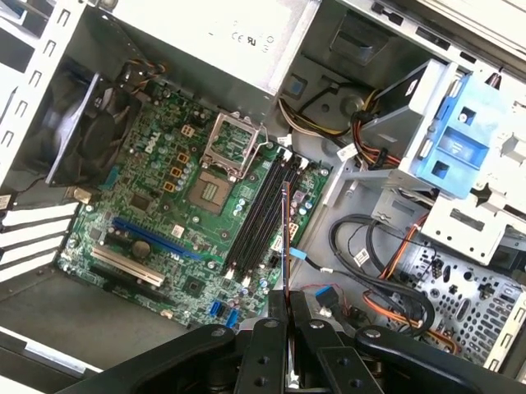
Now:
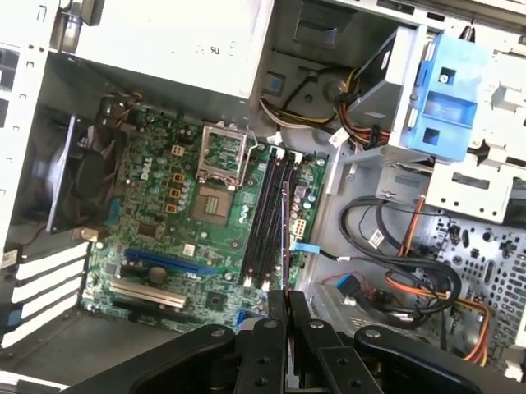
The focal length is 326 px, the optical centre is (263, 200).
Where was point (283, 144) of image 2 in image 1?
[292, 147]
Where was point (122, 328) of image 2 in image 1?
[95, 295]
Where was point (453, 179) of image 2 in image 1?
[451, 214]
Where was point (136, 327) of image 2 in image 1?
[108, 296]
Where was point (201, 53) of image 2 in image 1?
[238, 41]
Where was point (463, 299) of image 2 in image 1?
[433, 330]
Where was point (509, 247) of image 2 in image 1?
[487, 290]
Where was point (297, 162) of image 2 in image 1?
[301, 167]
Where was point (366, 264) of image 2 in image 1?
[347, 280]
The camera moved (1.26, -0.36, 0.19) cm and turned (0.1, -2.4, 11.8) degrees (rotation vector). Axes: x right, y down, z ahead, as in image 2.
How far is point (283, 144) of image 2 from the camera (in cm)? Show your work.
In image 1: (292, 147)
Lens distortion: small
With the camera's turn undone = (292, 147) rotated by (-0.1, 2.4, -11.8) degrees = (294, 141)
Disparity in x = 294 − 283 = 11 px
Pixels from centre = 294 − 263 = 31 px
Depth = (focal length × move right − pixels from centre × move ahead) ÷ disparity = (326 × 1.26 − 31 × 0.19) ÷ 11 = (410.76 − 5.89) ÷ 11 = 404.87 ÷ 11 = 36.8 cm
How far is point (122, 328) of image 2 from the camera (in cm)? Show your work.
In image 1: (95, 295)
Lens distortion: small
With the camera's turn undone = (95, 295) rotated by (-0.1, 2.4, -11.8) degrees = (134, 324)
Disparity in x = 134 − 122 = 12 px
Pixels from centre = 134 − 263 = -129 px
Depth = (focal length × move right − pixels from centre × move ahead) ÷ disparity = (326 × 1.26 − (-129) × 0.19) ÷ 12 = (410.76 − (-24.51)) ÷ 12 = 435.27 ÷ 12 = 36.3 cm
